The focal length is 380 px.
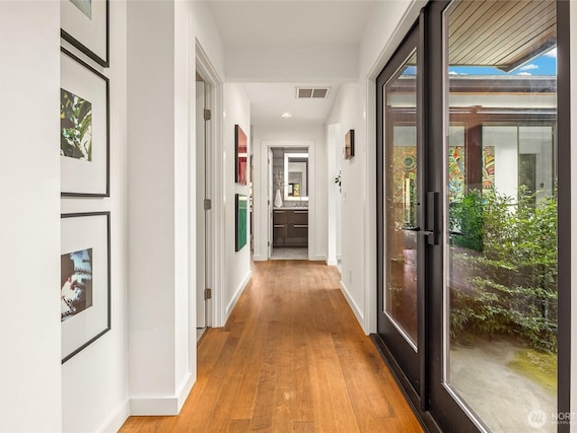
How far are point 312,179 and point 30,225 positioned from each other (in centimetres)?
620

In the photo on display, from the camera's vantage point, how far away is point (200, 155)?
3088 millimetres

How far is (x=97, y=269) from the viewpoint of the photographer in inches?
61.7

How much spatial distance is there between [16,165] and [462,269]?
1499 millimetres

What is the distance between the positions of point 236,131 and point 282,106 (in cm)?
184

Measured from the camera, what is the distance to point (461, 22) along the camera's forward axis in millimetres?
1524

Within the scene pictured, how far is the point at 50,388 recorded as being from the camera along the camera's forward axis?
0.83 metres

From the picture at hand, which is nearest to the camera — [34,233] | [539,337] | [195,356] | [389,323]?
[34,233]

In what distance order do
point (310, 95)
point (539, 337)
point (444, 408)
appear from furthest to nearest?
point (310, 95) > point (444, 408) > point (539, 337)

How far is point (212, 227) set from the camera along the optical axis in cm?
311

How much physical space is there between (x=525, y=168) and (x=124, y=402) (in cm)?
195

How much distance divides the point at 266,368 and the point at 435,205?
4.76 ft

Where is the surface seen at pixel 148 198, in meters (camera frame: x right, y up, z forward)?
(-0.68, 0.09, 1.84)

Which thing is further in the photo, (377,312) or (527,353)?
(377,312)

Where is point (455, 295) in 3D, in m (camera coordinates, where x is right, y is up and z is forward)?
(0.71, -0.34, 1.59)

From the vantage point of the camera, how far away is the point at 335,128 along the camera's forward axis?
6.15 metres

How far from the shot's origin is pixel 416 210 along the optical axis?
2.08 metres

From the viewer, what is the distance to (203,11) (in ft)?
8.24

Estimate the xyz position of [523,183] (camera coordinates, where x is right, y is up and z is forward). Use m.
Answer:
(0.71, 0.10, 1.12)

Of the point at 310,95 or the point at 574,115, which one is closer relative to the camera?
the point at 574,115

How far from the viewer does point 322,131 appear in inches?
269

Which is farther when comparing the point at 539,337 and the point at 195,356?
the point at 195,356

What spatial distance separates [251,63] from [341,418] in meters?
2.83
